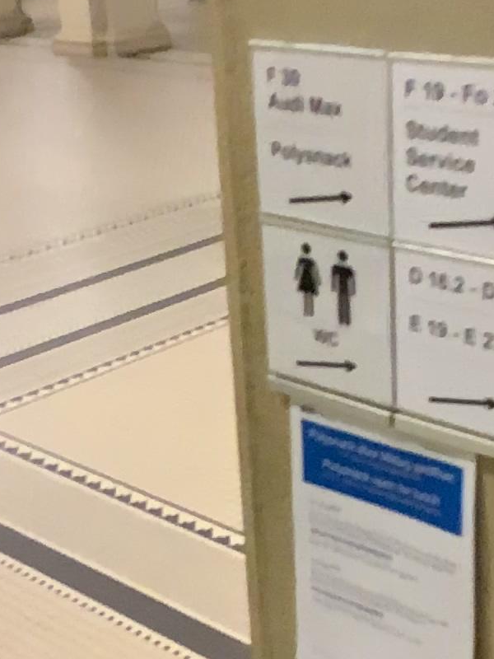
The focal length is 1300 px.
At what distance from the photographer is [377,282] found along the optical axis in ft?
5.09

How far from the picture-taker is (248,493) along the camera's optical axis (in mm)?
1981

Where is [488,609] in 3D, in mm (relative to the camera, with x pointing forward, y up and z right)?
(1587, -345, 297)

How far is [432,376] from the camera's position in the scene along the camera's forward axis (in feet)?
5.04

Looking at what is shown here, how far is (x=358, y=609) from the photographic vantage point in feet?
5.69

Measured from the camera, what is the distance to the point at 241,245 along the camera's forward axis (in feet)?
5.88

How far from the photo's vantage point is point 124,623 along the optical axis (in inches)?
146

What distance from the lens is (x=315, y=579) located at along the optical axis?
1.78 metres

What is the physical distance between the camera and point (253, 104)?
162cm

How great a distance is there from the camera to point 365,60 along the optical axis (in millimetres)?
1473
